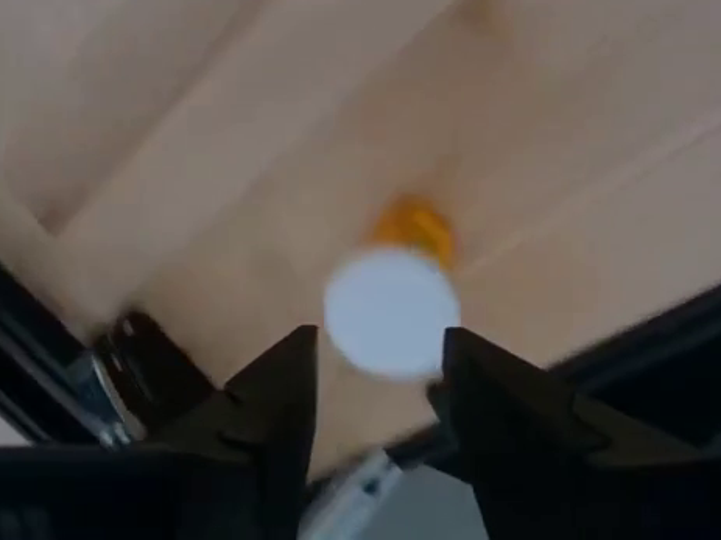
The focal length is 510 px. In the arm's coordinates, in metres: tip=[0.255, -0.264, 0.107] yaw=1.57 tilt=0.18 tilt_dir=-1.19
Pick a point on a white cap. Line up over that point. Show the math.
White cap: at (391, 310)
Going straight down, the gripper lands at: (404, 242)
Gap right in the image ≈ -0.003 m
Gap up in the image ≈ -0.025 m
Image right, in the arm's axes = (cos(yaw), sin(yaw)) = (cos(1.57), sin(1.57)) = (0.001, 1.000)
Image up, in the arm's axes = (-sin(yaw), cos(yaw)) = (-1.000, 0.001)
Move = gap right × image right + gap up × image up = -0.003 × (0.001, 1.000) + (-0.025) × (-1.000, 0.001) = (0.025, -0.003) m
New position = tip + move = (0.255, -0.264) + (0.025, -0.003) = (0.280, -0.267) m
Length of the move = √(0.025² + (-0.003)²) = 0.025 m
Lined up to begin with (within 0.02 m)? 0.025 ≥ 0.02, so no
